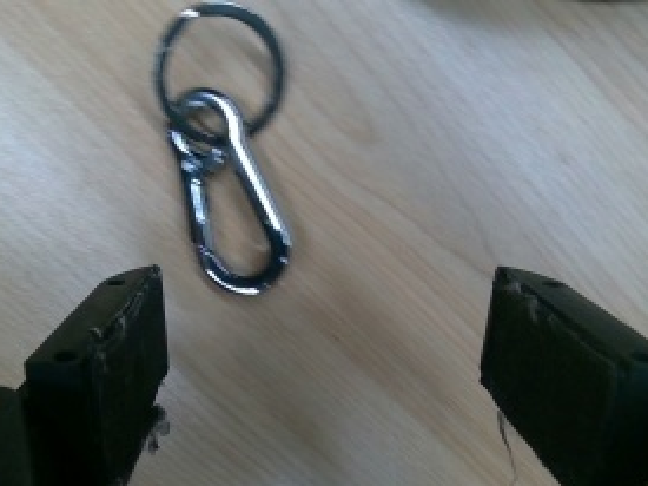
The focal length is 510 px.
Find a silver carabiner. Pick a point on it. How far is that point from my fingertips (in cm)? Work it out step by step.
Where the fingertips would meet: pixel (324, 312), depth ≈ 11.2 cm
Silver carabiner: pixel (199, 161), depth ≈ 12.0 cm
Ahead = object depth - fingertip depth = 12.0 - 11.2 = 0.8 cm
Right of the fingertips ≈ -2.9 cm
Down from the fingertips ≈ -3.5 cm
Straight-line distance = √(ahead² + right² + down²) = √(0.8² + (-2.9)² + (-3.5)²) = 4.6 cm
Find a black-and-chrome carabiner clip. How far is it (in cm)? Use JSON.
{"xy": [227, 147], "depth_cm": 12.1}
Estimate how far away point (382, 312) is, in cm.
13.2
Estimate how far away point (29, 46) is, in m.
0.116
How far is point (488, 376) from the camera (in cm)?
9.7
